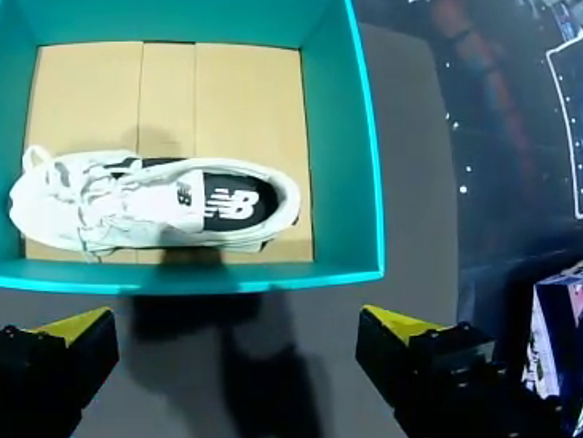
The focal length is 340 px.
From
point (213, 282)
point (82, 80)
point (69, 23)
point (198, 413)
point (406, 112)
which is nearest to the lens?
point (213, 282)

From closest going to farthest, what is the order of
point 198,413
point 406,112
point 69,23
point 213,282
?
point 213,282
point 69,23
point 198,413
point 406,112

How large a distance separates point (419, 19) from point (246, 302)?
587 mm

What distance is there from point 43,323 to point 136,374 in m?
0.12

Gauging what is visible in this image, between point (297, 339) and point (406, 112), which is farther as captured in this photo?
point (406, 112)

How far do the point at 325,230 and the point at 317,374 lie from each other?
0.20m

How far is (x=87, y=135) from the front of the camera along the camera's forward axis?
326mm

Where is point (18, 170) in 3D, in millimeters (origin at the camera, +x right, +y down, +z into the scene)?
(-302, -50, 285)

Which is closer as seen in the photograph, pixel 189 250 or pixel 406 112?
pixel 189 250

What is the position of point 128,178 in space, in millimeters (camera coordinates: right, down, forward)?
(-139, -34, 266)

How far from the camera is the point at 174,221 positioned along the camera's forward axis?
10.57 inches

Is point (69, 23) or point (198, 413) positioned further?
point (198, 413)

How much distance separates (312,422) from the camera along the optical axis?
0.42m

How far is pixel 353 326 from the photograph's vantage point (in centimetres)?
44.3

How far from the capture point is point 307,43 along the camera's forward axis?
401mm

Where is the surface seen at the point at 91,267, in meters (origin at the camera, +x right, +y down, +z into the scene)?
(-0.189, 0.050, 0.283)

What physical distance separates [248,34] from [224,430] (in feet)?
1.66

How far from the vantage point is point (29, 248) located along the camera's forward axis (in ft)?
0.97

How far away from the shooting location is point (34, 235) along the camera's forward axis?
0.848 feet

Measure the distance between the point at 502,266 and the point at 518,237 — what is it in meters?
0.09

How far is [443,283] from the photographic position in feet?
1.68

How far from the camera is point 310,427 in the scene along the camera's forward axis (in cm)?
41.5

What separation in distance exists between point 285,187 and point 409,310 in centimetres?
32.3
